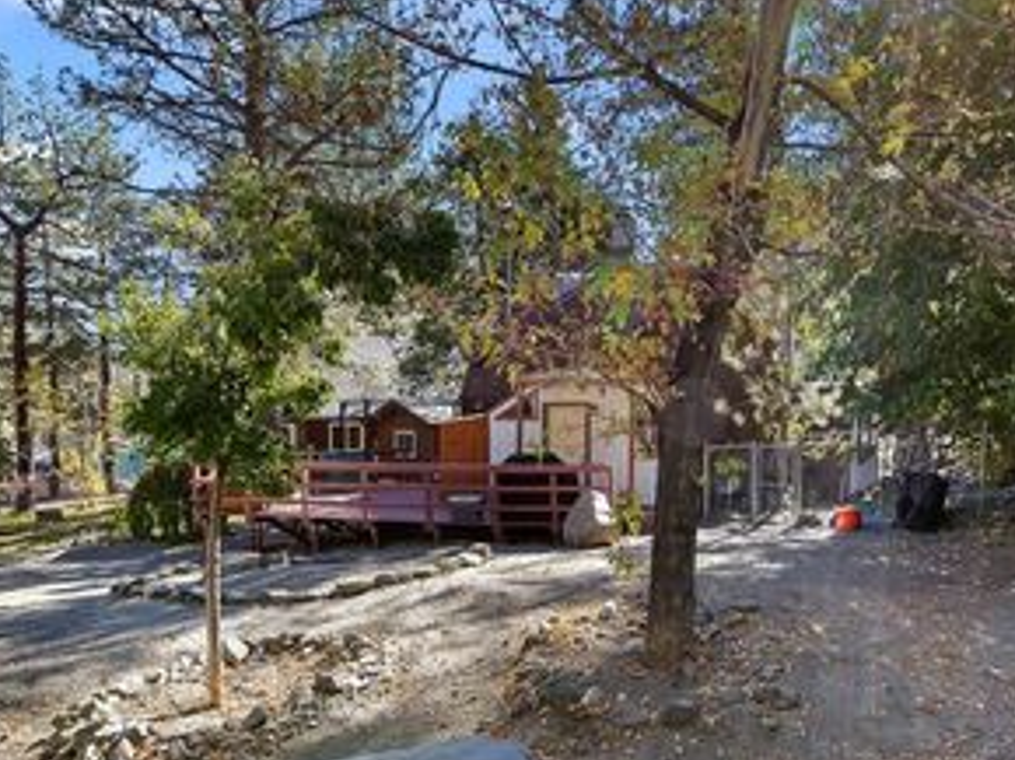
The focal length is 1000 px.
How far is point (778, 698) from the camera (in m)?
5.254
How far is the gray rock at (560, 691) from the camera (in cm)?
551.4
